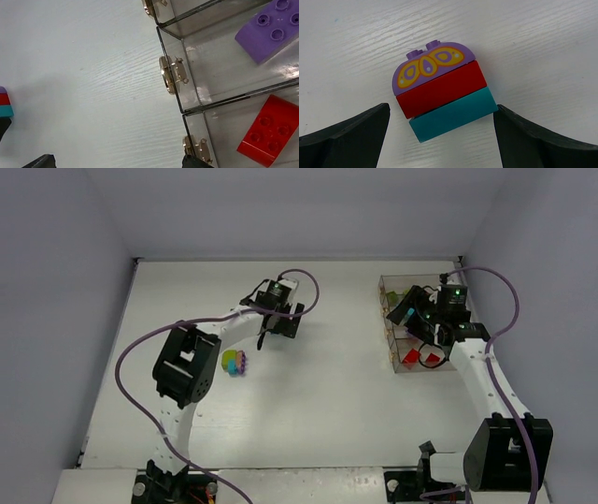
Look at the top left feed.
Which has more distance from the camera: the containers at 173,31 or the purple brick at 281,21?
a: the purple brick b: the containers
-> b: the containers
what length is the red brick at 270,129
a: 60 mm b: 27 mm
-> a: 60 mm
